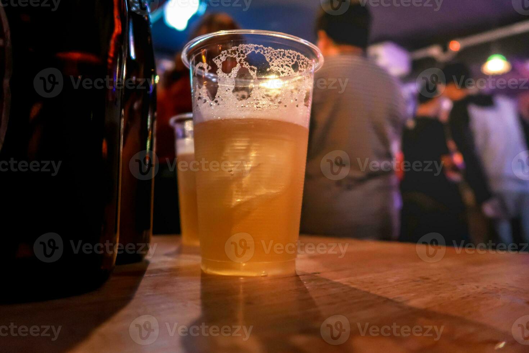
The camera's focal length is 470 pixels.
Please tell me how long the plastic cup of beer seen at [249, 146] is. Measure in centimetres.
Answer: approximately 12.7 cm
